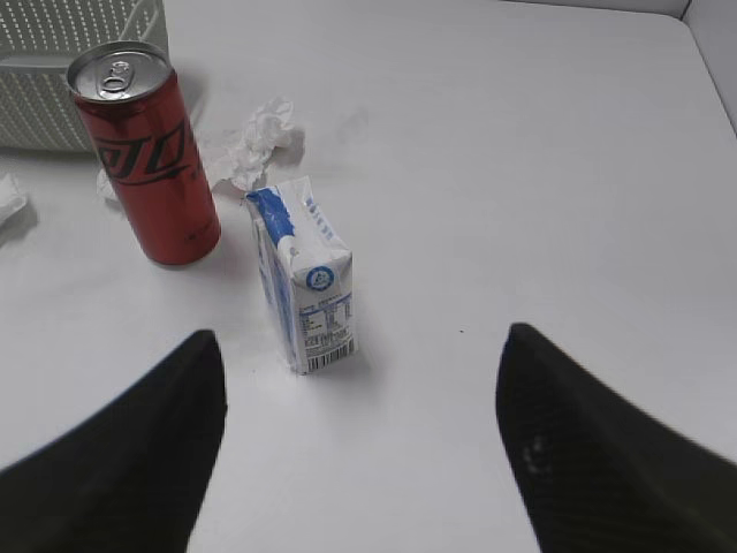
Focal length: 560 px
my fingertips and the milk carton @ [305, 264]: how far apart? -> 15.8 centimeters
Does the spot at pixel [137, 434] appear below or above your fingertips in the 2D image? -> below
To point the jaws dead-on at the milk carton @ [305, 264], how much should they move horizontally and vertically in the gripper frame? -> 2.6 centimeters to the left; 4.4 centimeters down
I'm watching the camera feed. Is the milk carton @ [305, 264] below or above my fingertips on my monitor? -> above
